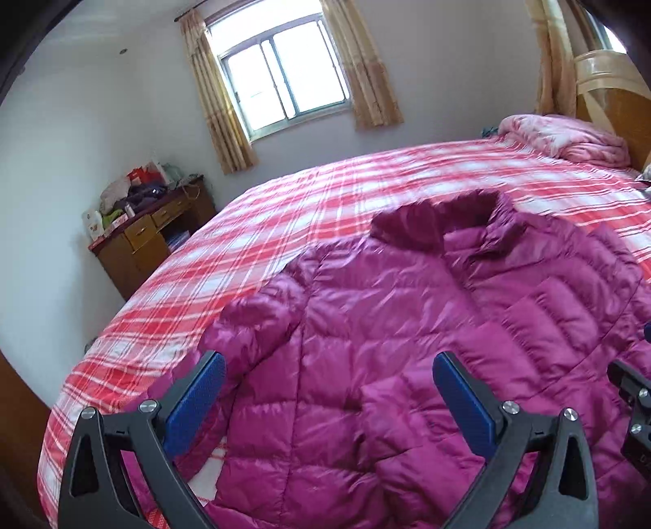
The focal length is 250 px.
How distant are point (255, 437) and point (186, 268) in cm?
53.2

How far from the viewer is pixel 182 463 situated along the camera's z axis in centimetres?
14.7

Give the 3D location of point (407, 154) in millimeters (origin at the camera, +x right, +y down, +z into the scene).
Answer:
(339, -527, 925)

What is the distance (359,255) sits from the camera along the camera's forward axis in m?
0.295

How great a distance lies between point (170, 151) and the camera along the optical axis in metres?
1.996

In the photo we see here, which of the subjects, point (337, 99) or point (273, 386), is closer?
point (273, 386)

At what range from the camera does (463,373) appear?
8.4 cm

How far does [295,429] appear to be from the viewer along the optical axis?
0.493ft

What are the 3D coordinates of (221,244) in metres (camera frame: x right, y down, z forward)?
(-0.277, -0.093, 0.616)

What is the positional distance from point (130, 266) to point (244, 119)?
161.0 centimetres

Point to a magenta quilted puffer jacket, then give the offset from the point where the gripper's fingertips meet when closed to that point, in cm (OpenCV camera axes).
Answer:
(387,326), offset (5.2, 0.5, 8.2)

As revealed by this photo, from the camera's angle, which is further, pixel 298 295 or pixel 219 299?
pixel 219 299

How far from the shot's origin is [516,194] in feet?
1.272

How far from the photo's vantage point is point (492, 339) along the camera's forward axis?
16.4 cm

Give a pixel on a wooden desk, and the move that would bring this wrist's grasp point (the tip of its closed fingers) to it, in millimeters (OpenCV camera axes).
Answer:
[151,244], offset (-1305, -297, 1385)

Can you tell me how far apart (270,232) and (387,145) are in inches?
67.12

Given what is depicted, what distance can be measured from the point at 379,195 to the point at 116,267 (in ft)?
6.591

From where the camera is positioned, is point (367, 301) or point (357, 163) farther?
point (357, 163)

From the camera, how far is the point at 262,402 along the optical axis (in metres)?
0.175
